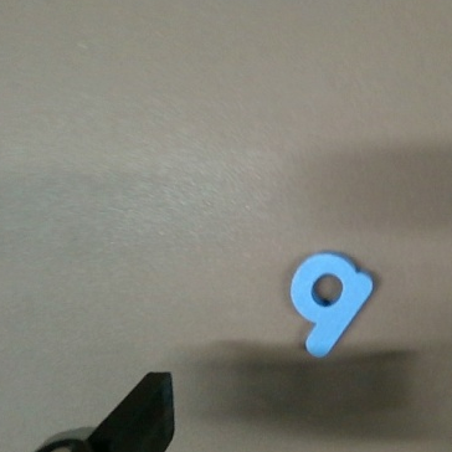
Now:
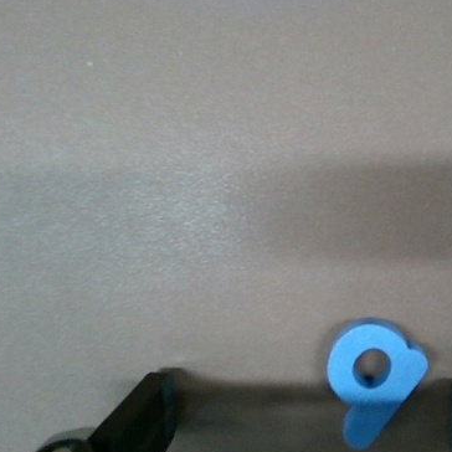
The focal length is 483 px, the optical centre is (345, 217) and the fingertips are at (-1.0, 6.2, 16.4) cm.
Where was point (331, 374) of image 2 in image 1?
[294, 296]
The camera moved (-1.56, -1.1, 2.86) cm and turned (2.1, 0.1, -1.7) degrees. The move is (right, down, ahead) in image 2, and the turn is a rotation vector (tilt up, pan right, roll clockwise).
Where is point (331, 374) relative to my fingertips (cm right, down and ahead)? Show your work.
Same point in image 1: (294, 296)
Lens distortion: small
With the camera's turn undone = (294, 296) rotated by (-2.1, -0.1, 1.7) degrees = (290, 313)
Parallax in y = 313 - 374 = -61 px
Pixels from centre = 313 - 217 = 96 px
Depth = (focal length * move down - pixels from centre * move ahead) / parallax = (483 * (-1.1) - 96 * 2.86) / (-61) = (-531.3 - 274.56) / (-61) = -805.86 / (-61) = 13.2 cm
Right of the camera = (x - centre x) * depth / focal length = (331 - 345) * 13.2 / 483 = -0.4 cm
Down from the camera = (y - centre y) * depth / focal length = (374 - 217) * 13.2 / 483 = 4.3 cm
Offset = (right, down, depth) - fingertips = (-0.4, 4.3, 13.2) - (-1.0, 6.2, 16.4) = (0.6, -1.9, -3.2) cm
Would closing now pinch that exact spot? no
